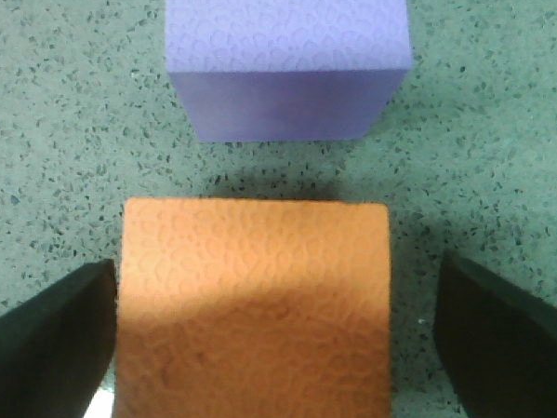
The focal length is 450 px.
Prompt: Estimate how far from the lens the spot at pixel (89,223) is.
Response: The spot at pixel (89,223) is at a depth of 0.163 metres.

Prompt: Compared with the spot at pixel (50,126), is the spot at pixel (267,258) farther from the camera?
Response: No

Prompt: Which one is farther, camera-wise: the spot at pixel (318,383) or the spot at pixel (44,262)?
Response: Of the pair the spot at pixel (318,383) and the spot at pixel (44,262), the one farther out is the spot at pixel (44,262).

Prompt: Q: distance between the spot at pixel (267,258) and the spot at pixel (318,383)?
Response: Measured in 3D, the distance from the spot at pixel (267,258) to the spot at pixel (318,383) is 0.028 metres.

Prompt: Figure out whether the spot at pixel (226,104) or the spot at pixel (272,132) is nearer the camera.
Response: Between the spot at pixel (272,132) and the spot at pixel (226,104), the one more in the foreground is the spot at pixel (226,104).

Prompt: how far the spot at pixel (272,132) from the spot at pixel (226,104)
Response: Between the spot at pixel (272,132) and the spot at pixel (226,104), the distance is 0.030 metres.

Prompt: In three-dimensional space, how far apart are the spot at pixel (44,262) and the spot at pixel (89,223)?
Response: The spot at pixel (44,262) and the spot at pixel (89,223) sit about 0.020 metres from each other.

